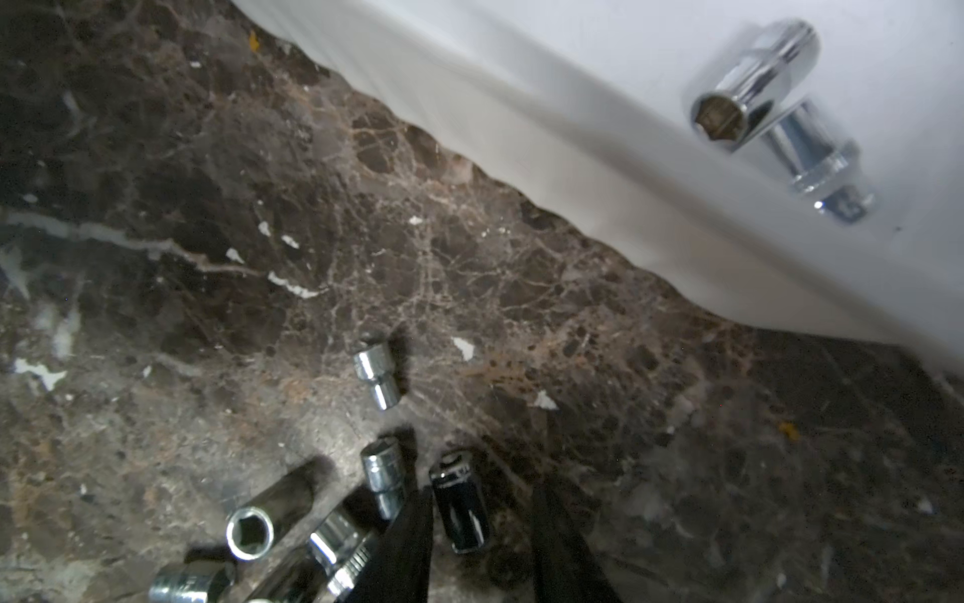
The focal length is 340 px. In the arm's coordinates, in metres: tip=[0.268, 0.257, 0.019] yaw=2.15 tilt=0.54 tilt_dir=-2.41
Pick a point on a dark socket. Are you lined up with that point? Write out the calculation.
Dark socket: pixel (461, 510)
Spot straight below the gripper: (479, 501)
Offset right in the picture ≈ -0.005 m
Offset up in the picture ≈ -0.002 m
Picture right, in the arm's axes = (cos(yaw), sin(yaw)) = (cos(2.15), sin(2.15)) = (-0.547, 0.837)
Picture up, in the arm's axes = (-sin(yaw), cos(yaw)) = (-0.837, -0.547)
Move = offset right × picture right + offset up × picture up = -0.005 × (-0.547, 0.837) + (-0.002) × (-0.837, -0.547) = (0.004, -0.003) m
New position = tip + move = (0.268, 0.257) + (0.004, -0.003) = (0.272, 0.254) m
Distance to move = √(0.004² + (-0.003)²) = 0.005 m
Lined up (within 0.02 m)? 0.005 < 0.02, so yes
